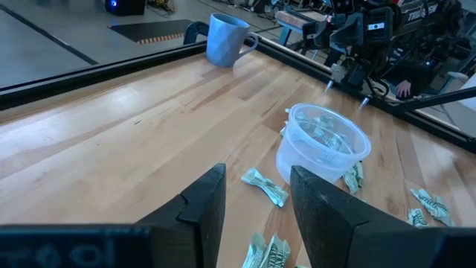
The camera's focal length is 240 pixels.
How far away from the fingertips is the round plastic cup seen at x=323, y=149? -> About 195mm
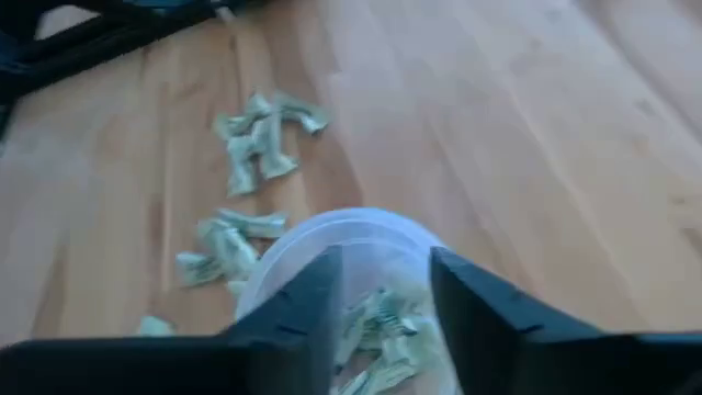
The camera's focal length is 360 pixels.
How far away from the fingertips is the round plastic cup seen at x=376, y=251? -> About 78mm
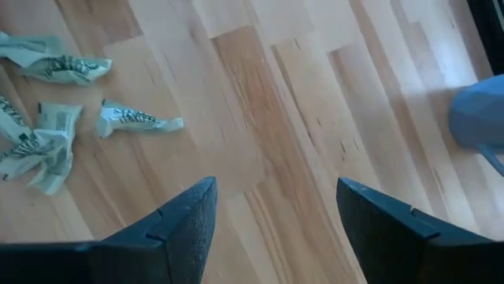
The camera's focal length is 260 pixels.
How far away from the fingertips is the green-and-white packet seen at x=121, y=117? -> About 117mm
